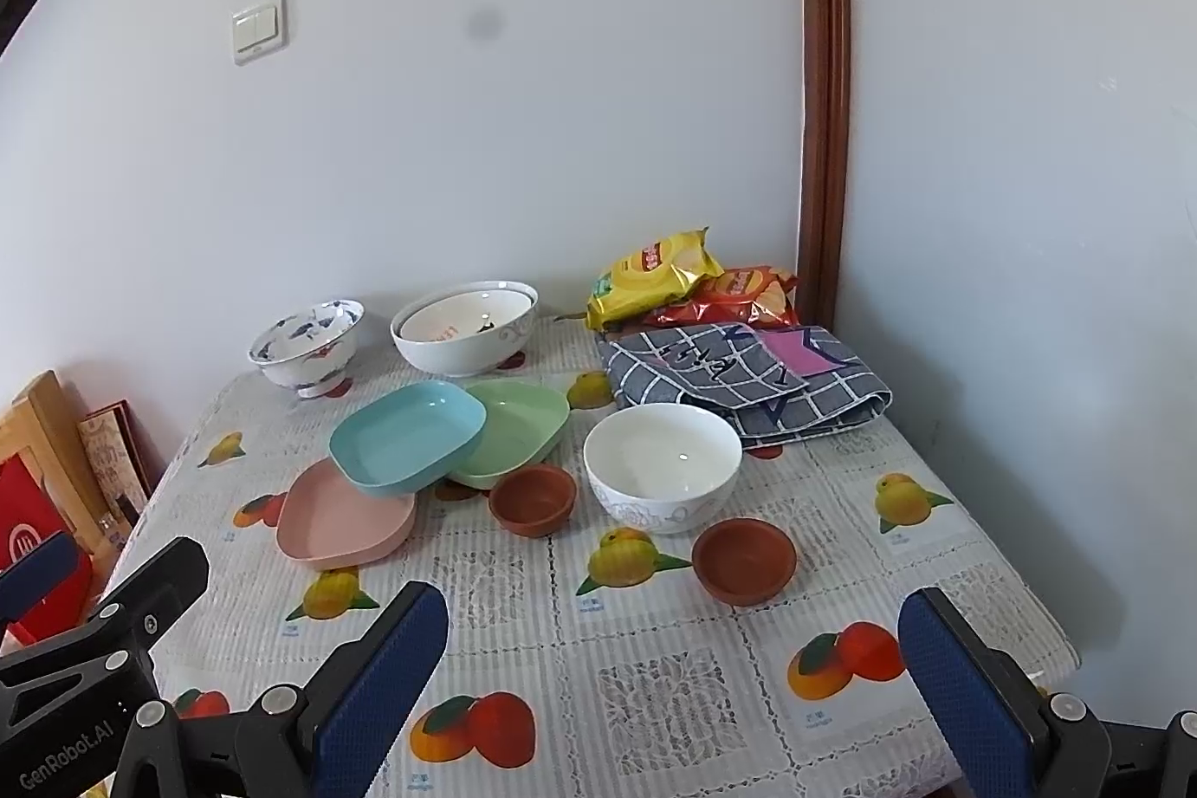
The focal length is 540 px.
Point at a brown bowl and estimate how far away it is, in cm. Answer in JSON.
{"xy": [743, 561], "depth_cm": 37.1}
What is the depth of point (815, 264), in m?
0.81
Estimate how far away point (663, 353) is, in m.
0.57
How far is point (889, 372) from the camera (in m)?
0.72
